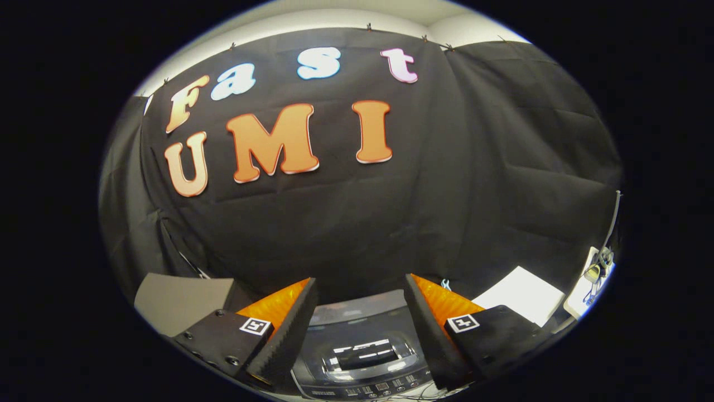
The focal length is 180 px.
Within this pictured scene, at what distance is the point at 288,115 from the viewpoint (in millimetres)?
615

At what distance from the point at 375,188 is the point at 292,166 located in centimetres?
37.9

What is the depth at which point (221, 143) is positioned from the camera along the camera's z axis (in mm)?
576

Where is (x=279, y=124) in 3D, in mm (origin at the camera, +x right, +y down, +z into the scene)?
(-338, -392, 619)

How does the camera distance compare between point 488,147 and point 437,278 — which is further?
point 437,278

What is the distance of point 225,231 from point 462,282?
1.500 meters

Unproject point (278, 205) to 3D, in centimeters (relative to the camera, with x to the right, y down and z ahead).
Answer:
(-36.4, -1.4, 74.2)

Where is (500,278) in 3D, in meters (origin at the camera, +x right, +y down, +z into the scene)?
(0.946, 0.550, 0.888)

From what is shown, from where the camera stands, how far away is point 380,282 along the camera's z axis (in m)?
1.021

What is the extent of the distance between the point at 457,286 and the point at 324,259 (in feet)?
3.170

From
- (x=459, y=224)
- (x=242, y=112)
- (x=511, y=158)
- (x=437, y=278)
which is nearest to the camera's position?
(x=242, y=112)

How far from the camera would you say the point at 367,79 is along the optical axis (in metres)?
0.626

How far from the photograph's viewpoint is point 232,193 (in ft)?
2.201

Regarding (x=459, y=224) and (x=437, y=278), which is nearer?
(x=459, y=224)

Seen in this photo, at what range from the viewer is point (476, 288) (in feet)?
3.281

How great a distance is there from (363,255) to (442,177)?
2.020 feet

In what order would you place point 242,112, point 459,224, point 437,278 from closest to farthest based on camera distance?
point 242,112, point 459,224, point 437,278

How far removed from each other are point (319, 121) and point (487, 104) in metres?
0.907

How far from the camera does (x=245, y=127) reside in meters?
0.582

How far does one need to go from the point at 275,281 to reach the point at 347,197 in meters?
0.683

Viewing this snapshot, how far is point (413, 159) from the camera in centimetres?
80.2

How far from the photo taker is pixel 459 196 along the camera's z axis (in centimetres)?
89.2

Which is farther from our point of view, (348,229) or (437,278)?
(437,278)
